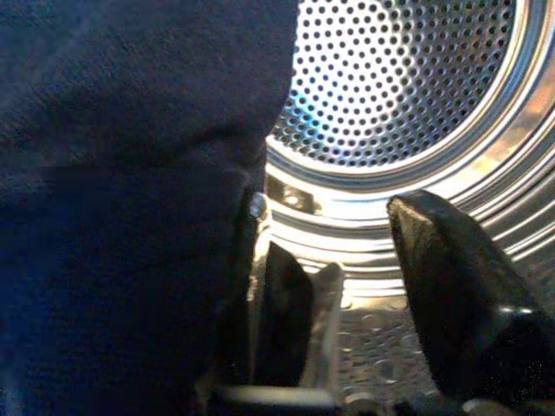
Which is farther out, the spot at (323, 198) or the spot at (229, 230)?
Of the pair the spot at (323, 198) and the spot at (229, 230), the one farther out is the spot at (323, 198).

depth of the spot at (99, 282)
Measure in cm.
The z-distance from the camera to the spot at (99, 282) is 6.2 cm.

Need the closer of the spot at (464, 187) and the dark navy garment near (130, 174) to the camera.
Of the spot at (464, 187) and the dark navy garment near (130, 174), the shallower in depth is the dark navy garment near (130, 174).

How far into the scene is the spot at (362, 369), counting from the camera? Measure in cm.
The camera is separated from the spot at (362, 369) by 34.5 cm.

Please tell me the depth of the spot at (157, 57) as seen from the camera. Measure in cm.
Measured from the camera, the spot at (157, 57) is 6.7 cm away.

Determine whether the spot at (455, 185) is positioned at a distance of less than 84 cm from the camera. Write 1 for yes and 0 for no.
1

